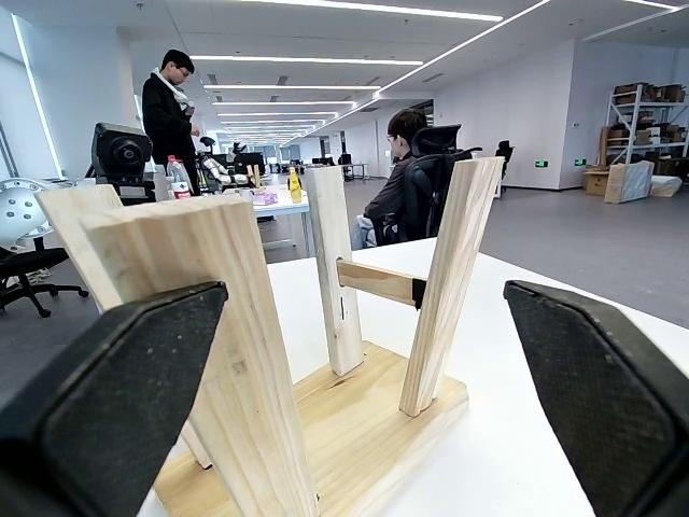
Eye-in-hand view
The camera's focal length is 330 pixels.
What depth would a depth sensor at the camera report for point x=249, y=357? 4.9 in.
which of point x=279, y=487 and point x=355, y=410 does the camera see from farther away Point x=355, y=410.
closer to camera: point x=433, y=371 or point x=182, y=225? Point x=182, y=225.
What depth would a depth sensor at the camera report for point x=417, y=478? 9.6 in.
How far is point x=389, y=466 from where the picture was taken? 9.2 in.
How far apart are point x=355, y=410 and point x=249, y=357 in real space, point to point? 7.4 in.
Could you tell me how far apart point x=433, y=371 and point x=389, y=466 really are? 2.9 in.
